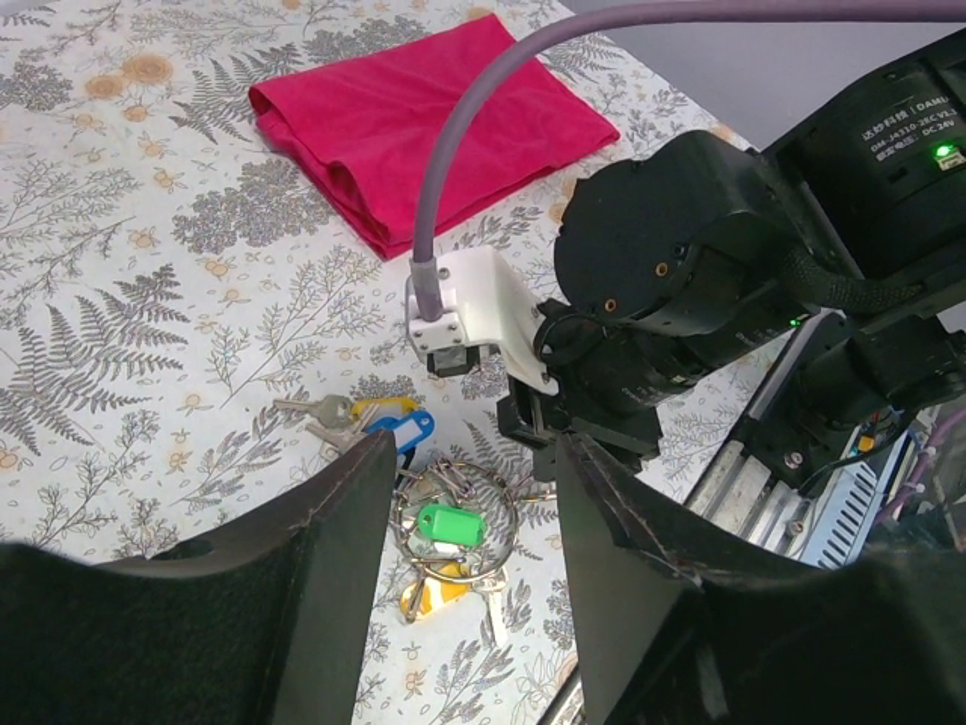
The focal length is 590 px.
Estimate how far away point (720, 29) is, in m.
0.67
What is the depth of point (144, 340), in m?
0.40
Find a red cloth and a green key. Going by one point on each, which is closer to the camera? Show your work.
Red cloth: at (359, 120), depth ≈ 51.9 cm
Green key: at (447, 524), depth ≈ 38.1 cm
Compare the depths: 38.1 < 51.9
Closer: green key
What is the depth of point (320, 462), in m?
0.39
